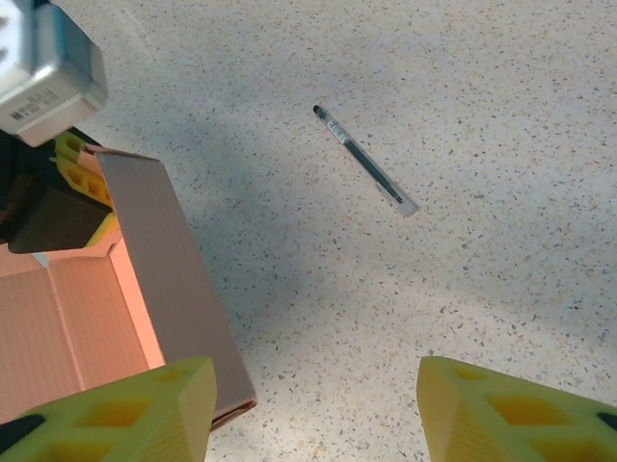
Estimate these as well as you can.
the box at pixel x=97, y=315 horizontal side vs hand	Left
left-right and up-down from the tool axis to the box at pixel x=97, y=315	Left 13.8 centimeters, down 8.0 centimeters
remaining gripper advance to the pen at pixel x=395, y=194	22.3 centimeters
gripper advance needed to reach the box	12.3 centimeters
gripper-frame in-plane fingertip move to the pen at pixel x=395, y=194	Right 6.8 centimeters, down 3.5 centimeters
